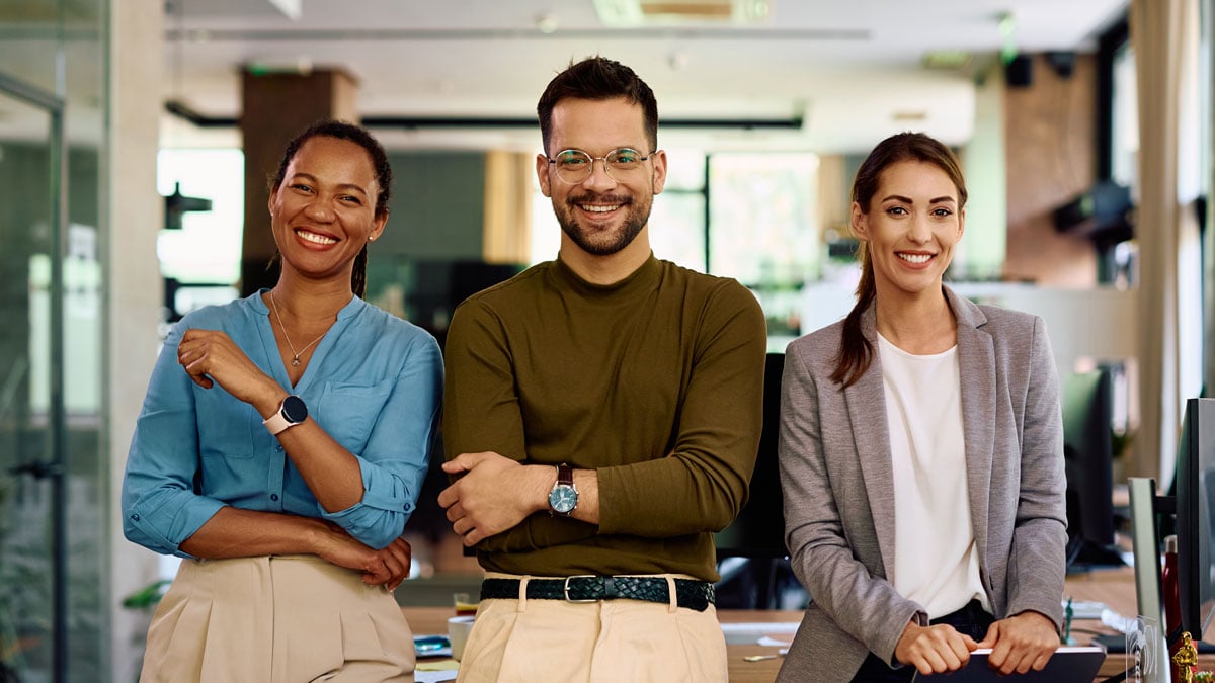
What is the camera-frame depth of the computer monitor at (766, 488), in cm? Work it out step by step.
Edge pixels: (767, 353), (771, 559)
Actual span across the line of sight ≈ 36.7 cm
Span in pixels = √((771 - 767)² + (559 - 353)²) = 206 px
Focal length ≈ 1170 px
Distance from the camera = focal length × actual span / span in pixels = 1170 × 36.7 / 206 = 208.4 cm
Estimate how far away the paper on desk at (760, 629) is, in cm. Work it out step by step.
Edge pixels: (721, 628), (797, 628)
Actual span across the line of sight ≈ 15.4 cm
Span in pixels = 797 - 721 = 76 px
Distance from the camera = focal length × actual span / span in pixels = 1170 × 15.4 / 76 = 237.1 cm
